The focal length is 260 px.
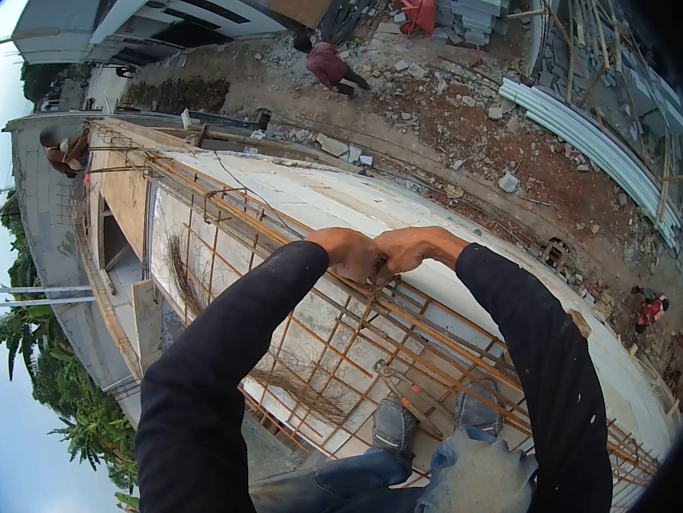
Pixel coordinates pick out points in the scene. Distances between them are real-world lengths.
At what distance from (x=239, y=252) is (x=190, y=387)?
53.5cm

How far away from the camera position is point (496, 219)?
3478mm

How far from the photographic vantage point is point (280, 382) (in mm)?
624

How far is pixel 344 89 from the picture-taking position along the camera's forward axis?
13.223 ft

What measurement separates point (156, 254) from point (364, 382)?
3.178 ft

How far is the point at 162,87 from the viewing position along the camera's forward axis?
6560 mm

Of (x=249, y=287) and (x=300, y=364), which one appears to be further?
(x=300, y=364)

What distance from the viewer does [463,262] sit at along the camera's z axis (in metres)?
0.305

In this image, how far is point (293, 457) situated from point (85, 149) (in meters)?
4.771

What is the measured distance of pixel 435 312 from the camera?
1.484 feet

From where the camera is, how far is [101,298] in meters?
1.780

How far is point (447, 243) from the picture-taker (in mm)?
320

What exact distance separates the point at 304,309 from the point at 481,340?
383mm

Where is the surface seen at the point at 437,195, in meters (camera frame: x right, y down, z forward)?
(1.528, -0.956, 3.889)

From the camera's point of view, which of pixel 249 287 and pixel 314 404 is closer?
pixel 249 287

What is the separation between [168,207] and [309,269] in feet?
2.756

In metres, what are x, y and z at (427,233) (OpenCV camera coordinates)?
(0.117, -0.031, 0.341)

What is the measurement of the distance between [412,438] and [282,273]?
1.671 feet

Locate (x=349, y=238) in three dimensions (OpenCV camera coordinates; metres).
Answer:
(0.010, -0.021, 0.305)

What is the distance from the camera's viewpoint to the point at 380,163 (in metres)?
4.167
